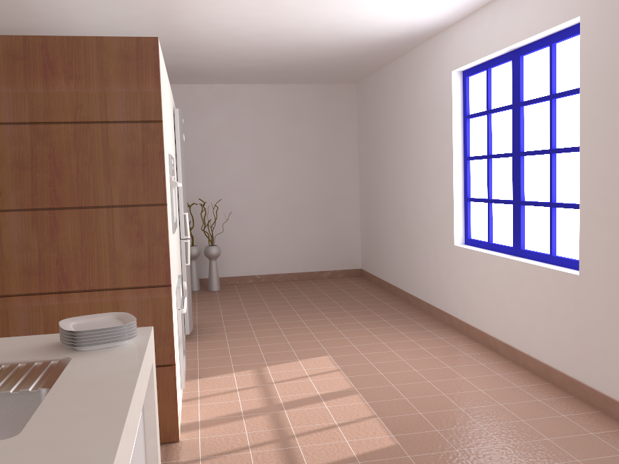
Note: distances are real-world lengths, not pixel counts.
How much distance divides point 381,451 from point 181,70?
4925 millimetres

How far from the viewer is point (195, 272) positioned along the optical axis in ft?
24.5

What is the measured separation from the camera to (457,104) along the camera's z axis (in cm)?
506

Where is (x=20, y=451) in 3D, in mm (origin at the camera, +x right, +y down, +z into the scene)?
(-556, 422, 1199)

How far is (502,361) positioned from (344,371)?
43.2 inches

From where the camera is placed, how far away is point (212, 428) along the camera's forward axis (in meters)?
3.29

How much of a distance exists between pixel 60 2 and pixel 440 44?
2.99m

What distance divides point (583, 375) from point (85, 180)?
9.42 ft

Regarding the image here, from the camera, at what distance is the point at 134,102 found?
2958mm

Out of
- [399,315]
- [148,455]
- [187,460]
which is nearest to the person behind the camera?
[148,455]

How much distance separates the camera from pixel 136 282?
9.93 feet

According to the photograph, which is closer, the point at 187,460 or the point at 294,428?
the point at 187,460

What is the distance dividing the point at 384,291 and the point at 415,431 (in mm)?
3878

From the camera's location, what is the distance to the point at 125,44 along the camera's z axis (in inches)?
115

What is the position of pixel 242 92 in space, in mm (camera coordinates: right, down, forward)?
(-826, -1736, 7685)

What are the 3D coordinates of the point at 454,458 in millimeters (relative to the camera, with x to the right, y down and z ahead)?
(664, 1041, 2830)

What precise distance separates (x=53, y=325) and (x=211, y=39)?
10.1 feet

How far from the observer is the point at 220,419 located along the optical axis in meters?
3.40

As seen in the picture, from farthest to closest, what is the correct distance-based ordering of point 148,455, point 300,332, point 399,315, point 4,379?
point 399,315 > point 300,332 > point 148,455 > point 4,379

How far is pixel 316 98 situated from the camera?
7857 millimetres

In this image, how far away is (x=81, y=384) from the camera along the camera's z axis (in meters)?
1.58

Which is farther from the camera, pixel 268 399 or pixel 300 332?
pixel 300 332
